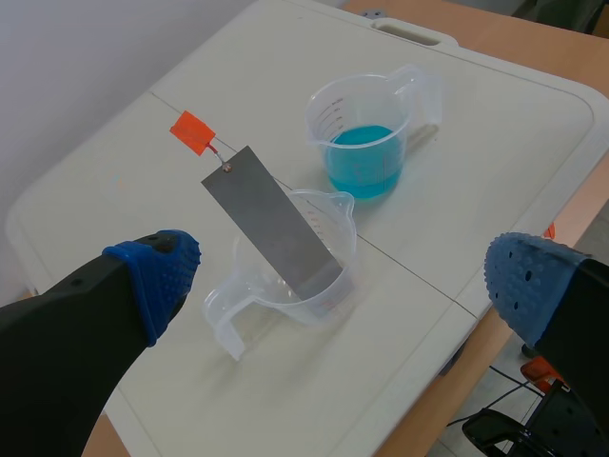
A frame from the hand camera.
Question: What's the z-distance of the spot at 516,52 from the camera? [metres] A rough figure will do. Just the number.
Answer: 0.73

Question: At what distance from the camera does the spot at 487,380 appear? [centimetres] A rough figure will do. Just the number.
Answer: 104

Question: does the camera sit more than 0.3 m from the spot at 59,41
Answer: Yes

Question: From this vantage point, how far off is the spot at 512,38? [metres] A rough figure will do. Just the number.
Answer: 0.75

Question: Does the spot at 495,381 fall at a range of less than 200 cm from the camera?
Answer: Yes

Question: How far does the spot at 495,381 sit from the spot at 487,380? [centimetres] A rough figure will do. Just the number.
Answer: 2

